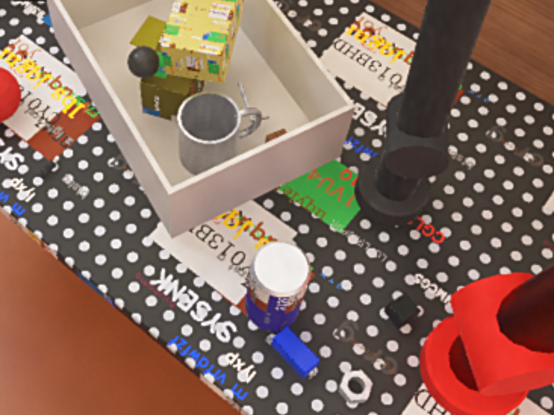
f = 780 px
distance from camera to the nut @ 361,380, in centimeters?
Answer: 92.6 cm
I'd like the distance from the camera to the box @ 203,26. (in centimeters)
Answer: 96.9 cm
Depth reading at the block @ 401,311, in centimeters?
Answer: 95.1 cm
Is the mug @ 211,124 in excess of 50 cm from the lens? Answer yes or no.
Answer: Yes
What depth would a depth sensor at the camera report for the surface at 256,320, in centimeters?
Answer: 93.2 cm
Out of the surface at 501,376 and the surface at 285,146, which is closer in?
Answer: The surface at 501,376
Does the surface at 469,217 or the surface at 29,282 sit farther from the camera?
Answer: The surface at 29,282
